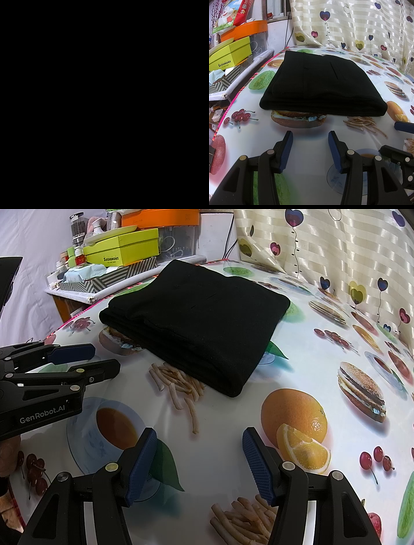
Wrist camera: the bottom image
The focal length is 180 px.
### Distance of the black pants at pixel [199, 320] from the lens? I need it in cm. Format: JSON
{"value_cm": 16.5}

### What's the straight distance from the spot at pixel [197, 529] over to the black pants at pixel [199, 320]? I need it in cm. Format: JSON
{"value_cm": 16.9}

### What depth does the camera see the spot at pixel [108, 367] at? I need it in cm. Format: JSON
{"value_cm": 14.5}

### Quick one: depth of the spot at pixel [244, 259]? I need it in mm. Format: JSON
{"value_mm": 510}

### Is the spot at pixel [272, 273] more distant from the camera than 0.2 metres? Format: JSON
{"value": true}

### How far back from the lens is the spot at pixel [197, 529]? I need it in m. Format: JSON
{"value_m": 0.080}

